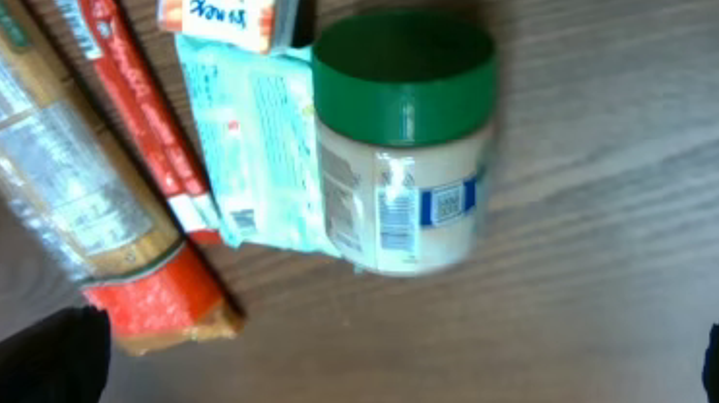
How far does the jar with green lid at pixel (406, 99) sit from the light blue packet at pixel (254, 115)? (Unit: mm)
Approx. 100 mm.
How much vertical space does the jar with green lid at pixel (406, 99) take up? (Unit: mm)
Approx. 69 mm.
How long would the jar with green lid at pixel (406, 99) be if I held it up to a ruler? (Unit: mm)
Approx. 98 mm.
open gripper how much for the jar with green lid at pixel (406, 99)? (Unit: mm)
Approx. 60 mm.
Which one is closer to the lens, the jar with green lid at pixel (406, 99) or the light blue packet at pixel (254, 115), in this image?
The jar with green lid.
